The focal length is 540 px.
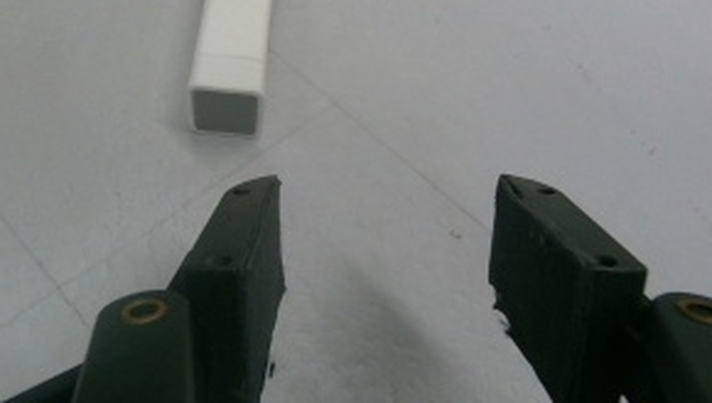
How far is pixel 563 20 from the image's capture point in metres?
0.213

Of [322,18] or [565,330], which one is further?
[322,18]

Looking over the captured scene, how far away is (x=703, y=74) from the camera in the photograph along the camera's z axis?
0.695 ft

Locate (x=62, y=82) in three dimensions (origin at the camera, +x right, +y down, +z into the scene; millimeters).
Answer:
(-86, -35, 152)

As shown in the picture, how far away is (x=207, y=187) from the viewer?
142 millimetres

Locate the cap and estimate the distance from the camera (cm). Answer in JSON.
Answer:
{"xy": [241, 6], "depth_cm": 15.2}

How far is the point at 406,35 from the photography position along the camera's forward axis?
191 mm

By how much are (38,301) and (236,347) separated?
0.073 metres

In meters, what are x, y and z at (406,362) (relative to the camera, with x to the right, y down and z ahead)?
(0.012, 0.038, 0.127)

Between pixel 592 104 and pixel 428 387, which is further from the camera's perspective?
pixel 592 104

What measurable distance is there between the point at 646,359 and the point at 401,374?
0.067 metres

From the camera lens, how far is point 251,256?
2.92 inches

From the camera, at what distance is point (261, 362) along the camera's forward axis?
0.080m

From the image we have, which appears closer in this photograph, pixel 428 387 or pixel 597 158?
pixel 428 387

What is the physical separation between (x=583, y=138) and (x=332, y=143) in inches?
3.36

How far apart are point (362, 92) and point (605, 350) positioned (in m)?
0.117

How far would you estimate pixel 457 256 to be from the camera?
14.6 cm

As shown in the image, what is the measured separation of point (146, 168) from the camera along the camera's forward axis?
0.142 meters
